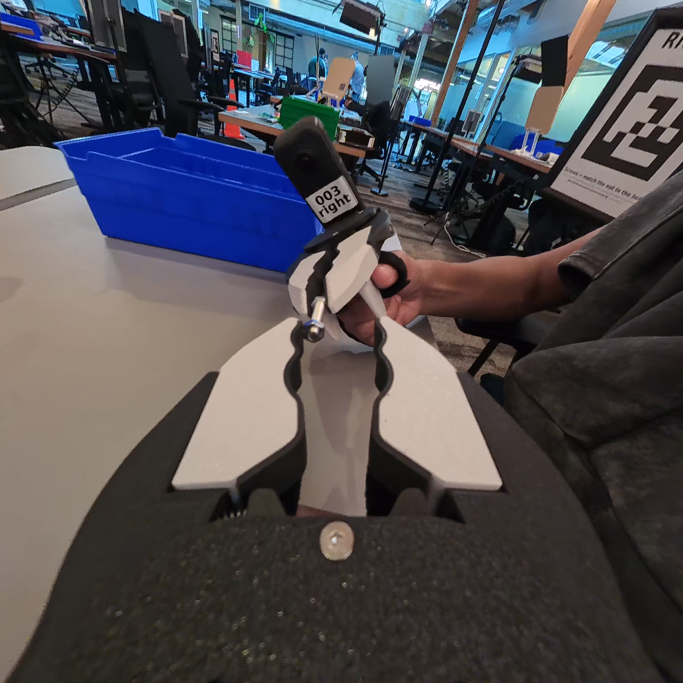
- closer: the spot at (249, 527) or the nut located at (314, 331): spot at (249, 527)
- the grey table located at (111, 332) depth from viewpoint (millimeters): 264
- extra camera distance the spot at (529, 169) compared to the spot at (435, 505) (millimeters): 1882
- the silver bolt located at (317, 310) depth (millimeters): 159
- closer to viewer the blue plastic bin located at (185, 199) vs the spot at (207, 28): blue plastic bin located at (185, 199)
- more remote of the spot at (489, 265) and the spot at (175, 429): spot at (489, 265)
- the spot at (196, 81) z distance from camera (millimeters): 3582
